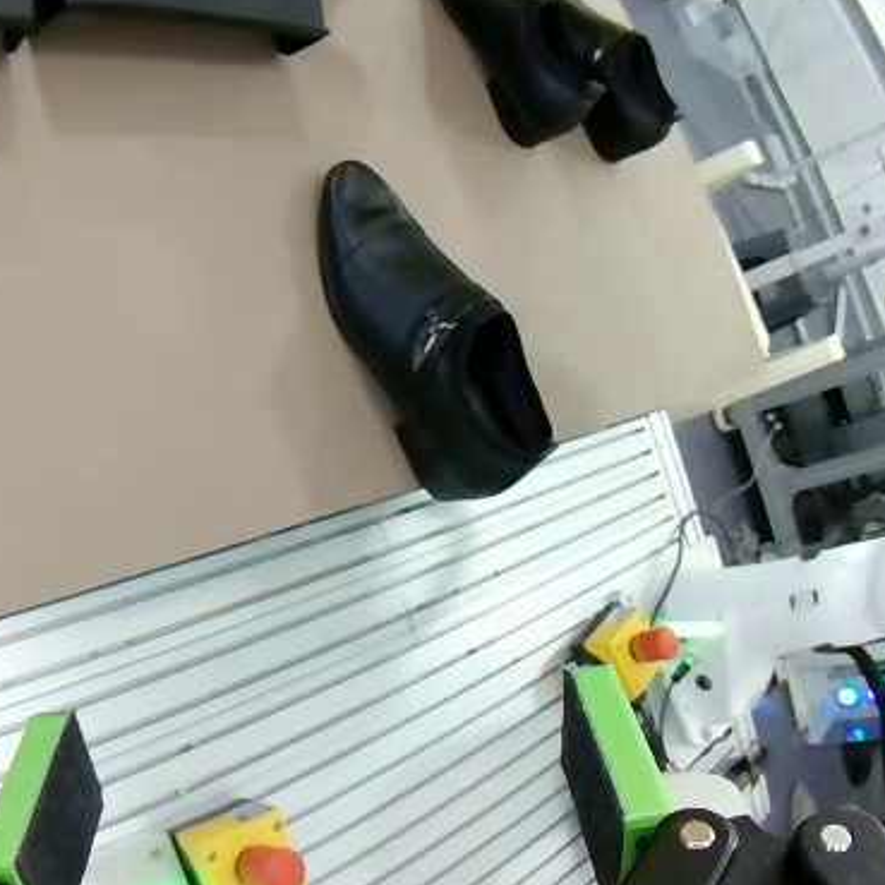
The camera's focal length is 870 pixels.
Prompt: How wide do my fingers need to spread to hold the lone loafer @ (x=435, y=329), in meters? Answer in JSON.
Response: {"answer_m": 0.102}

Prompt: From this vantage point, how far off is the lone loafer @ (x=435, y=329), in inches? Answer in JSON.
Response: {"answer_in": 23.0}

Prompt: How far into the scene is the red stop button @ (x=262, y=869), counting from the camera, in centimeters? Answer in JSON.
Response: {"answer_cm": 55.3}

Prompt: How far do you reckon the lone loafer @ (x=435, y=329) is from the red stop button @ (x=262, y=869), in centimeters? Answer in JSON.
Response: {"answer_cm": 38.9}

